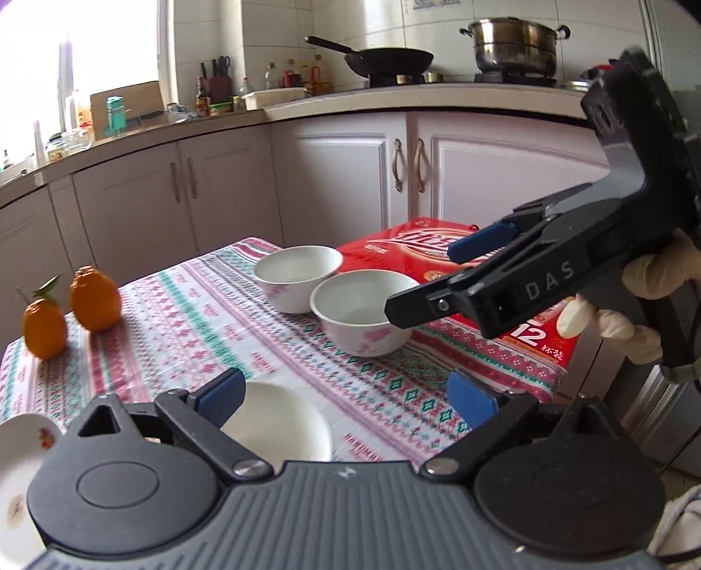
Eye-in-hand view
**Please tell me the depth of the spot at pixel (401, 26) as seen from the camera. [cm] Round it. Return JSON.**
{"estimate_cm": 102}

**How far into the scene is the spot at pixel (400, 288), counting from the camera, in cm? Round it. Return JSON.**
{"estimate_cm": 34}

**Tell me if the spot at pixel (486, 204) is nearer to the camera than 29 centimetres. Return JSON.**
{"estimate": false}

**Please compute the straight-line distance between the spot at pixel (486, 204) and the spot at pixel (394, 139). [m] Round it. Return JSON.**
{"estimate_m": 0.29}

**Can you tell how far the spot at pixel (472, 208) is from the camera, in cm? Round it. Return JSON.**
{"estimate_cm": 74}

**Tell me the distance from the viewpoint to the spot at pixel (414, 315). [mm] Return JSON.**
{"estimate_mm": 156}

